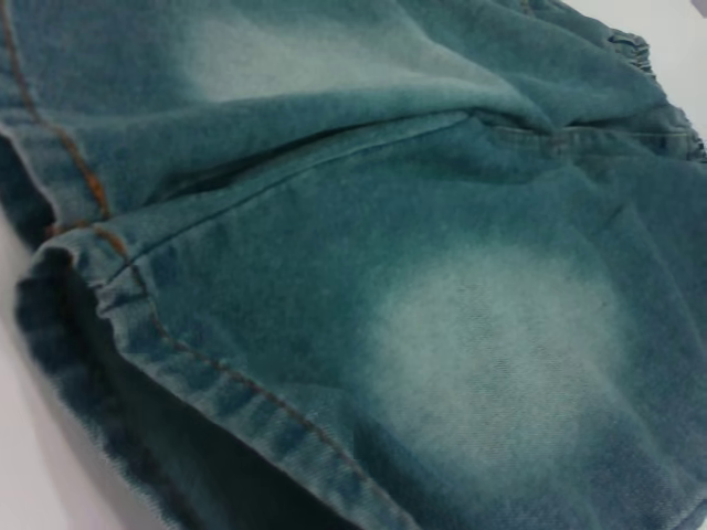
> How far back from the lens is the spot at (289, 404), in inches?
I'd estimate 8.4 inches.
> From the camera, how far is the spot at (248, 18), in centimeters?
32.5 centimeters.
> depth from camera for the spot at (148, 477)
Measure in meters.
The camera is 0.188 meters from the spot at (148, 477).
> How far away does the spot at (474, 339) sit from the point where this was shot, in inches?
Looks like 11.1 inches.
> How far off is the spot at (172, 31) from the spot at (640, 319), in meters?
Straight line: 0.267 meters.
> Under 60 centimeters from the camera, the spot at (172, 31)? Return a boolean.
True
